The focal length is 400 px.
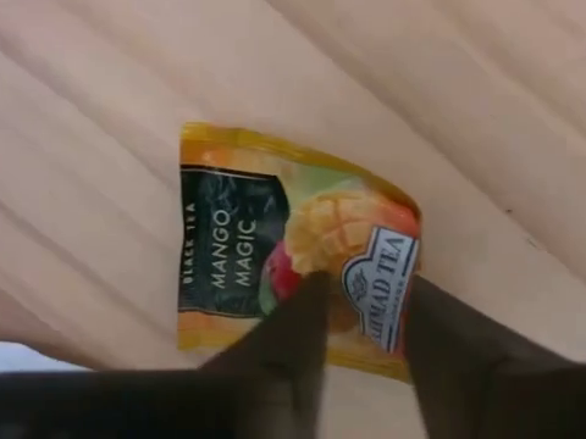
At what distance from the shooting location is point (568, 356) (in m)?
0.105

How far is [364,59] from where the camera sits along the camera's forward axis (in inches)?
3.90

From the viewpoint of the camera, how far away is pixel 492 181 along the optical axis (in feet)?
0.326

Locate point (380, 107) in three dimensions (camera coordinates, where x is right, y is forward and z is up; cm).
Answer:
(2.3, 10.1, 2.9)

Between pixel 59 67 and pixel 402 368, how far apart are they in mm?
121

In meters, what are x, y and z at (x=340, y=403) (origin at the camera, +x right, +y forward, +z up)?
(0.014, 0.117, -0.055)

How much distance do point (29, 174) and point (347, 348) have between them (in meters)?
0.101

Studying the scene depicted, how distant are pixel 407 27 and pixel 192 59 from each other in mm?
56

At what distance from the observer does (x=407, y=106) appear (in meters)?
0.099

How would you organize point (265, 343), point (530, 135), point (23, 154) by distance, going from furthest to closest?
point (23, 154) → point (530, 135) → point (265, 343)

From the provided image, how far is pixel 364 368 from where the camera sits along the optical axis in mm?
103

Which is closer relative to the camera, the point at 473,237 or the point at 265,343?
the point at 265,343

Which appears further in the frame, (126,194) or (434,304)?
(126,194)

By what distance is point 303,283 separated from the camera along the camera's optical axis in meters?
0.096

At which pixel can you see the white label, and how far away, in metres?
(371, 274), 0.090 metres

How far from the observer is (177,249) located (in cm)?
11.5

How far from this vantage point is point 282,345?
0.064m

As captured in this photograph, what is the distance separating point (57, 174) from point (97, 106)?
0.023m
